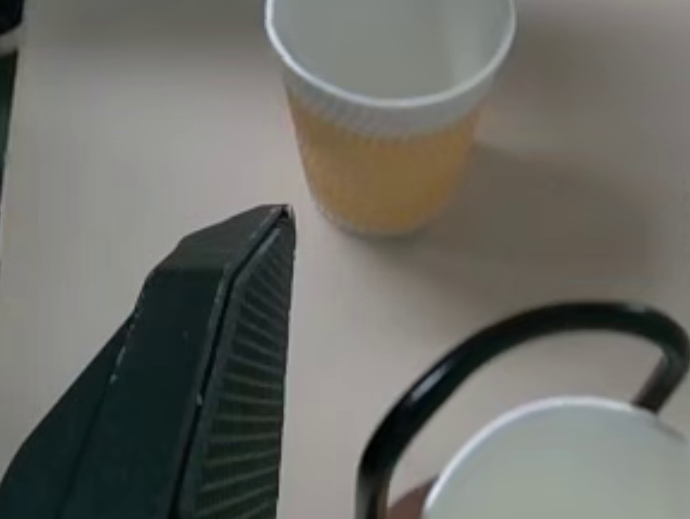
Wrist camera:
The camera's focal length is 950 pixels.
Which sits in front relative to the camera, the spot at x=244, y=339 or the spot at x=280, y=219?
the spot at x=244, y=339
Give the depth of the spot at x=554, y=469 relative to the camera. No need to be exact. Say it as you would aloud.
nine inches
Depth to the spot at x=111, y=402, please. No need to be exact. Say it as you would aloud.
three inches
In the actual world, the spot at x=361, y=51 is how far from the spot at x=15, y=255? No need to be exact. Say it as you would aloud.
five inches
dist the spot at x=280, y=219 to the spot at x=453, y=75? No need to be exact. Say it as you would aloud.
eight inches
